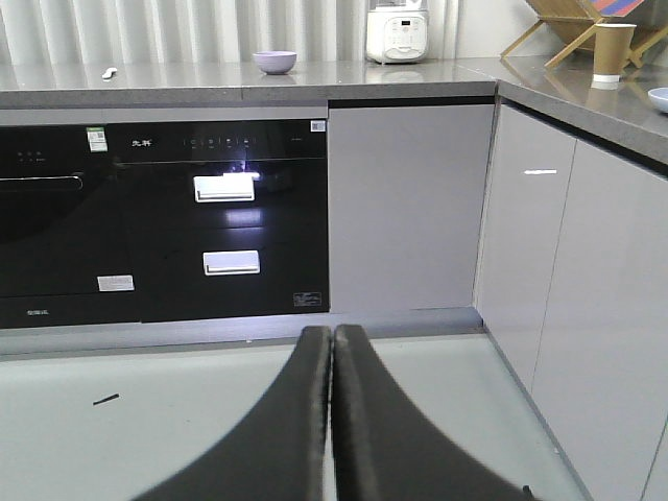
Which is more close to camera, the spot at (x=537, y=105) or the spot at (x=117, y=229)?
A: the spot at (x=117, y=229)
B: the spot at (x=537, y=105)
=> B
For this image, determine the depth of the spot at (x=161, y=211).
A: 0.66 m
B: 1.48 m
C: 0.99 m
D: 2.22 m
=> B
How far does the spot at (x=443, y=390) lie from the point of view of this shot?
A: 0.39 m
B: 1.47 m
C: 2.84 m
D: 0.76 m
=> B
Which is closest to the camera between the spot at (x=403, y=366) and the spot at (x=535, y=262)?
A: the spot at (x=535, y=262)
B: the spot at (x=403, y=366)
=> A
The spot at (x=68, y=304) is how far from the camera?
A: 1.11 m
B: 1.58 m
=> B
